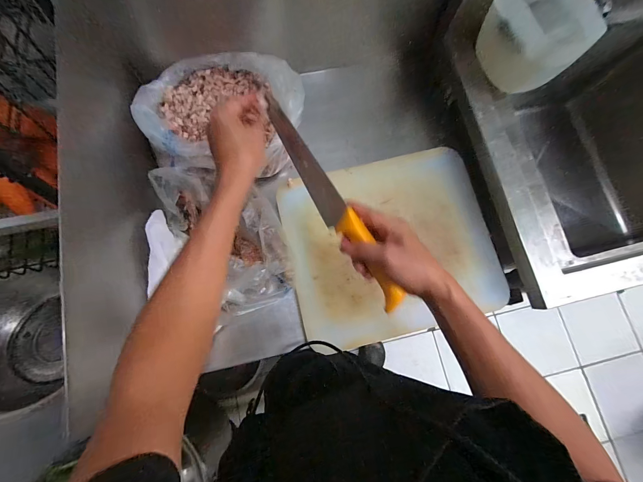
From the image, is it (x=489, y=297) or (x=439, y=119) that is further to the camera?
(x=439, y=119)

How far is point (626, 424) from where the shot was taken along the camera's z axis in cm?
132.1

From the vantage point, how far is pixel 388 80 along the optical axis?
649 mm

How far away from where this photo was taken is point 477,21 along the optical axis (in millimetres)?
536

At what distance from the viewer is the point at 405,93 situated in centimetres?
64.0

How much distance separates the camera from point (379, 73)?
0.65m

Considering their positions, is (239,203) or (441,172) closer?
(239,203)

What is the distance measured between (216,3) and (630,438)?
90.41 inches

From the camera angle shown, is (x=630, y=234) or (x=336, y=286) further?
(x=630, y=234)

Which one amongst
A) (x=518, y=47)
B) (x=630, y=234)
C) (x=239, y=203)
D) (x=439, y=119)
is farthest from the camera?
(x=630, y=234)

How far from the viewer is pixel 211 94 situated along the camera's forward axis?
0.55 m

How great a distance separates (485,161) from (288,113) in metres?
0.38

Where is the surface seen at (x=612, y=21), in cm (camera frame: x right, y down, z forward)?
(68.5, -51.8, 67.2)

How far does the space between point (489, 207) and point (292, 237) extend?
0.39m

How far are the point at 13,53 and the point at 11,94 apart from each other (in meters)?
0.05

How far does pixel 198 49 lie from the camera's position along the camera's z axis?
0.68 metres

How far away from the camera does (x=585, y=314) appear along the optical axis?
1.22 meters

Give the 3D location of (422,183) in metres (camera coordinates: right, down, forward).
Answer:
(0.201, -0.114, 0.565)

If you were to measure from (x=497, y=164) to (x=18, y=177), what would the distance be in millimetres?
684

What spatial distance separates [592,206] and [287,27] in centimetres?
100.9

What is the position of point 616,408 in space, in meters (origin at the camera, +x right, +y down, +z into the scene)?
(1.400, 0.798, 1.351)

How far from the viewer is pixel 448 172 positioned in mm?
564

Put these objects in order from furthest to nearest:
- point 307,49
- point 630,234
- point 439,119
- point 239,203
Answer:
1. point 630,234
2. point 307,49
3. point 439,119
4. point 239,203
